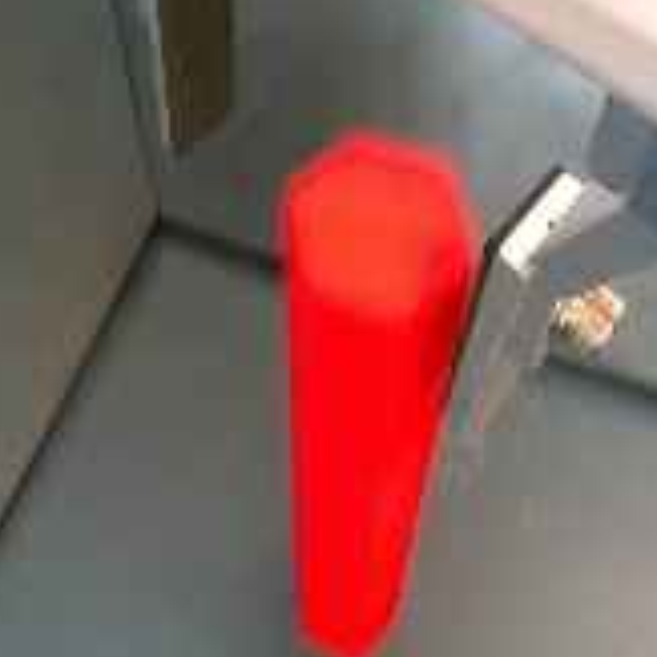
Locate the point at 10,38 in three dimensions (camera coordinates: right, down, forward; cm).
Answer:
(-14.8, -10.1, 28.5)

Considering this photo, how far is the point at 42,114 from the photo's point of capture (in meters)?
0.292

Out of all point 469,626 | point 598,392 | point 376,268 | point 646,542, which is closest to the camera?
point 376,268

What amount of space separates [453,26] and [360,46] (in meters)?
0.042

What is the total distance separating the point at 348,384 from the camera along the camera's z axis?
136 millimetres

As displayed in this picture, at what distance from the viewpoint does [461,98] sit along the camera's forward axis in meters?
0.297

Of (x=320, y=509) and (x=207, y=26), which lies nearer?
(x=207, y=26)

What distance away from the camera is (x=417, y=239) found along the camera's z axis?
129 mm

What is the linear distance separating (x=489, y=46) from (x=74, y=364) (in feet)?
0.712

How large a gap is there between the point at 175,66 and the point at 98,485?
180 mm

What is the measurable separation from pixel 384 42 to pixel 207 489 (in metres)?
0.174

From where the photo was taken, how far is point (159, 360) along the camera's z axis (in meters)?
0.300

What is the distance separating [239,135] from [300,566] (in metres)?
0.182

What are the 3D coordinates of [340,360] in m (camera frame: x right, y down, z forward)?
(0.002, 0.005, 0.132)

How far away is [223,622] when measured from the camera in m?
0.240

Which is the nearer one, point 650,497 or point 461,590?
point 461,590

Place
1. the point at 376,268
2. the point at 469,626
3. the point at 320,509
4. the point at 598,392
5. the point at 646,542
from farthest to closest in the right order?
the point at 598,392 → the point at 646,542 → the point at 469,626 → the point at 320,509 → the point at 376,268

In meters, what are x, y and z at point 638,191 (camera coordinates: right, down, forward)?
(0.043, -0.014, 0.093)

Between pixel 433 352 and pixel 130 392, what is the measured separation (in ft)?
0.639

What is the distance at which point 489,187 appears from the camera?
0.987 ft

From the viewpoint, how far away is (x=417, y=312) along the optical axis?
121mm

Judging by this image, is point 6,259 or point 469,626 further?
point 6,259

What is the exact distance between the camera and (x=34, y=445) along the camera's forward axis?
0.265 metres
